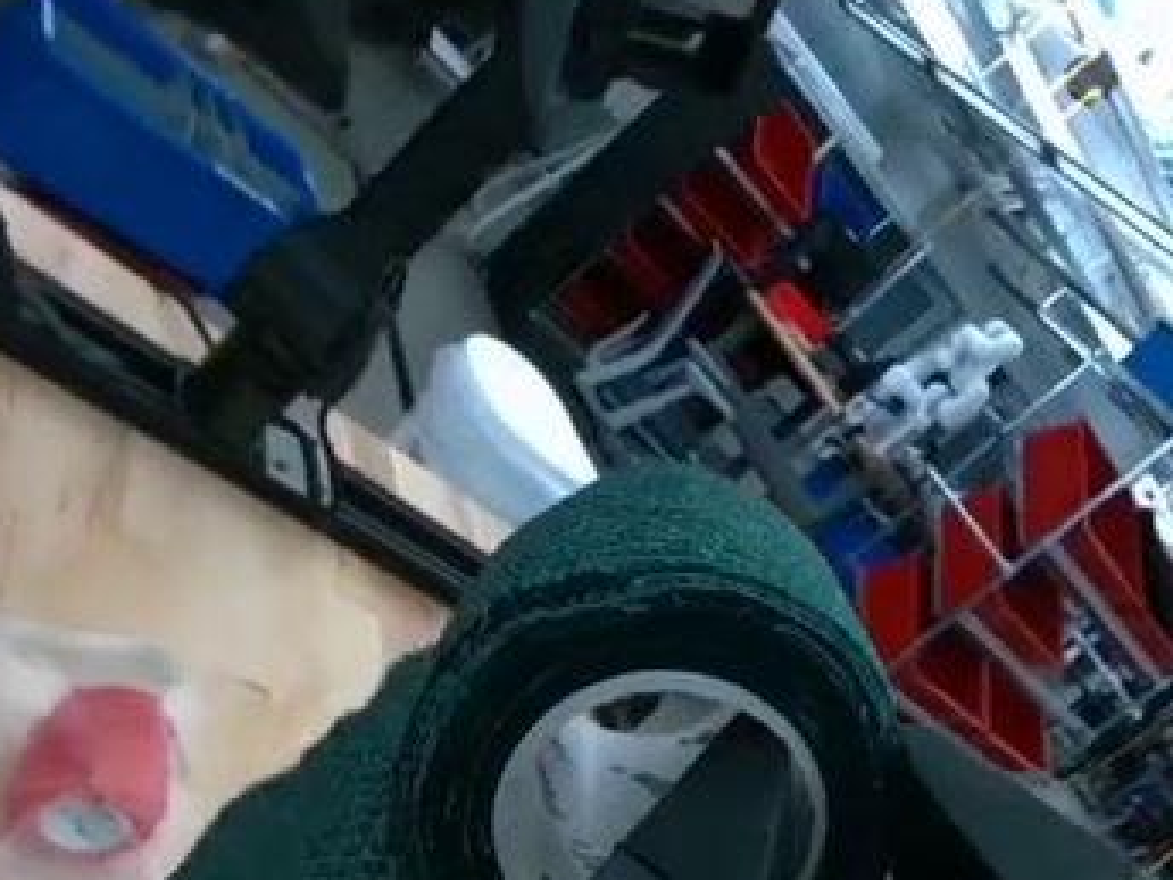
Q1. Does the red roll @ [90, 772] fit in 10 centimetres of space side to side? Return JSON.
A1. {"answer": true}

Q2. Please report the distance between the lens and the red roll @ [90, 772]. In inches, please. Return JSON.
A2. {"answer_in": 16}

